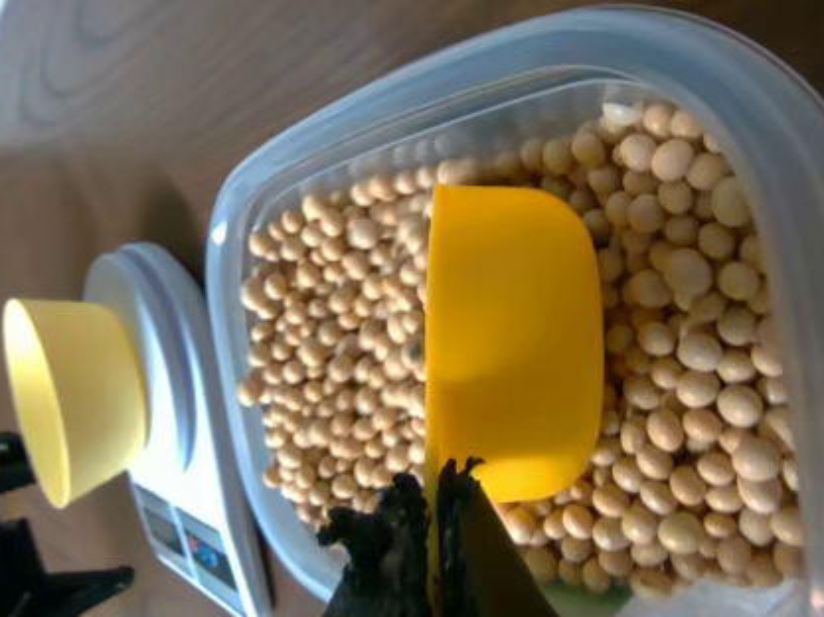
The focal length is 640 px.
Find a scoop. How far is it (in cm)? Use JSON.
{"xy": [512, 345], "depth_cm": 10.9}
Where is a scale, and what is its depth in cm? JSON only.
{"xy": [184, 469], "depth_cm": 36.0}
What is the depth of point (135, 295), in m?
0.343
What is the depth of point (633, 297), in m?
0.119
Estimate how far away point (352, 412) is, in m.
0.165
